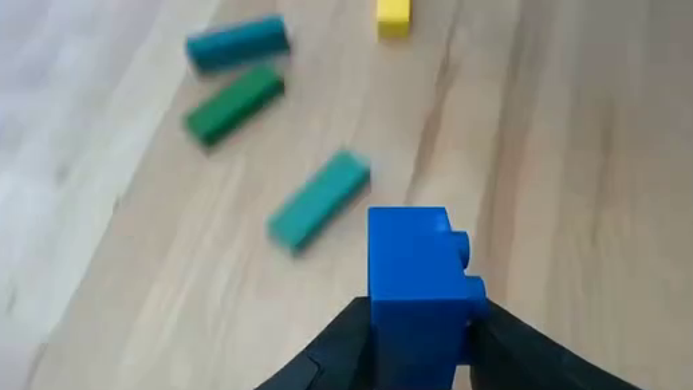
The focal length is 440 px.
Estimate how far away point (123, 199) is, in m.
0.293
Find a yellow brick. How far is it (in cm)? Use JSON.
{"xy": [389, 32], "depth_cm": 32.7}
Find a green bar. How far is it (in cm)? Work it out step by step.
Pixel: (223, 113)
Endpoints: (194, 134), (275, 73)
Size in the image = sqrt((275 - 194)**2 + (134 - 73)**2) = 101 px
True size ~ 7.1 cm
Distance from the camera = focal length * true size / size in the image = 440 * 7.1 / 101 = 30.9 cm
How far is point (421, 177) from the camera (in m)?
0.287
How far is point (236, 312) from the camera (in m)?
0.261
